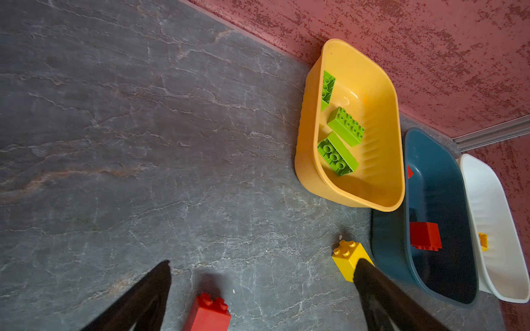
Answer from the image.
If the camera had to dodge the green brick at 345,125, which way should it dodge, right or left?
left
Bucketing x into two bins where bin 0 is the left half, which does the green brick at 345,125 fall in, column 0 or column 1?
column 1
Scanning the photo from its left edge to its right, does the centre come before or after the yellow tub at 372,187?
before
